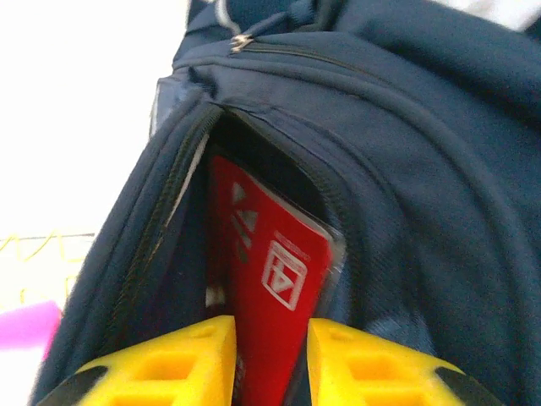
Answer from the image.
Does the camera see the spot at x=10, y=283 at a greater distance than the spot at x=347, y=353? Reply YES or NO. Answer: YES
Okay, how far behind the spot at x=214, y=366 does the spot at x=47, y=134 sit? A rough figure will do. Spell it out. Answer: forty-six centimetres
how far away is the spot at x=65, y=86 from the camera in this shot
A rough figure will do. Spell it out. Answer: forty-five centimetres
How far is the spot at x=319, y=352 from where the picture was taken? A rough figure will do. Spell it out. Answer: seven centimetres
